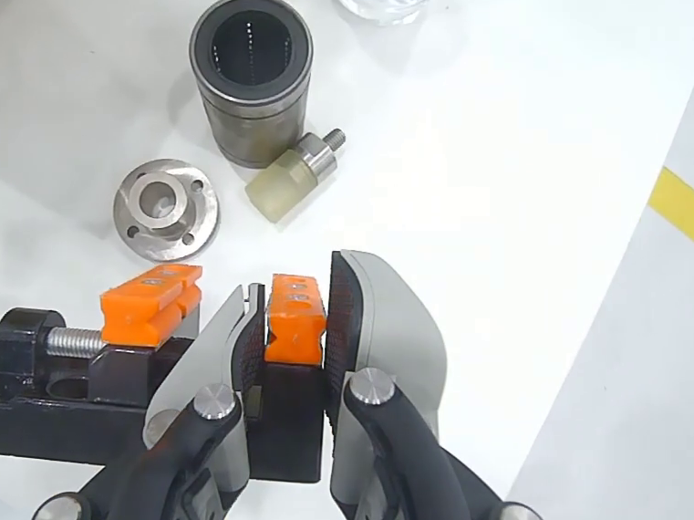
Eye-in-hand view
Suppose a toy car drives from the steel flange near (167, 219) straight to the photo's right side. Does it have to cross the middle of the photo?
yes
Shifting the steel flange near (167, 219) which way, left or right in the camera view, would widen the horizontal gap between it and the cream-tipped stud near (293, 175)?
left
